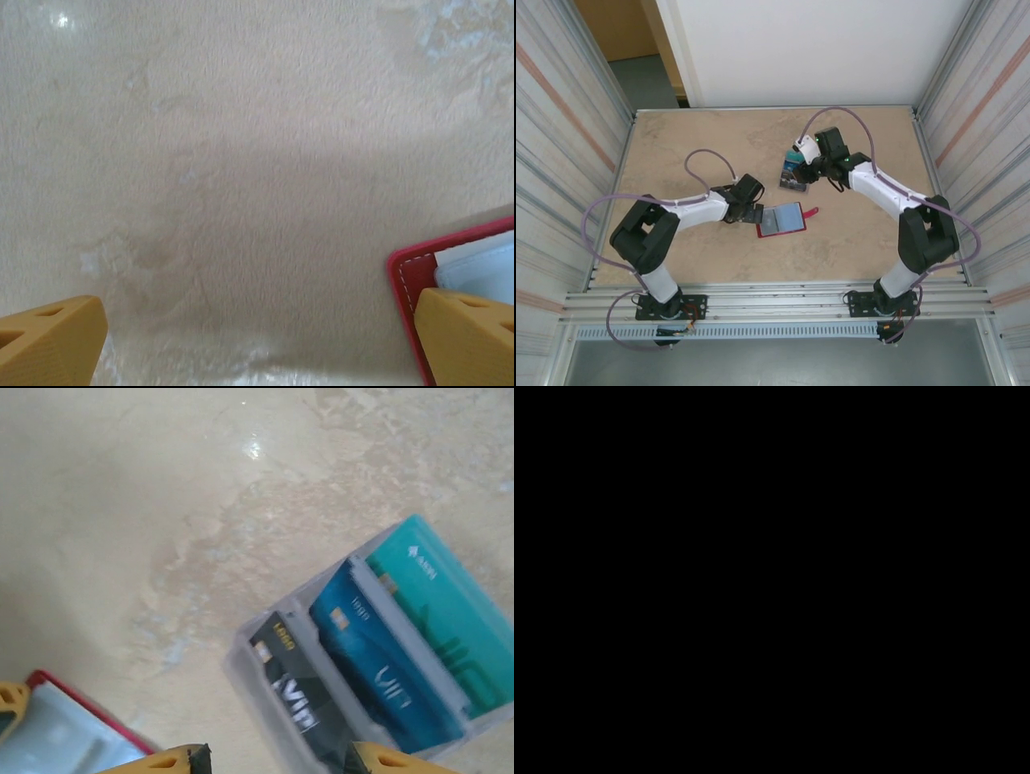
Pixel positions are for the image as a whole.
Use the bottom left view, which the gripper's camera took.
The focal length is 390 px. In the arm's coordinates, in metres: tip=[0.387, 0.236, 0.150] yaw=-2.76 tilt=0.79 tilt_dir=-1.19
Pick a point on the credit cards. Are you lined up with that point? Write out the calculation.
Credit cards: at (376, 668)
Where the gripper would land if it went straight down: (279, 754)
Error right in the picture ≈ 0.046 m
Error up in the picture ≈ 0.039 m
Picture right, in the arm's axes = (cos(yaw), sin(yaw)) = (cos(-2.76), sin(-2.76)) = (-0.928, -0.372)
Picture up, in the arm's axes = (-sin(yaw), cos(yaw)) = (0.372, -0.928)
Move = error right × picture right + error up × picture up = 0.046 × (-0.928, -0.372) + 0.039 × (0.372, -0.928) = (-0.028, -0.053) m
Goal = tip + move = (0.387, 0.236) + (-0.028, -0.053) = (0.359, 0.183) m
Length of the move = √((-0.028)² + (-0.053)²) = 0.060 m
Lined up (within 0.02 m)? 0.060 ≥ 0.02, so no
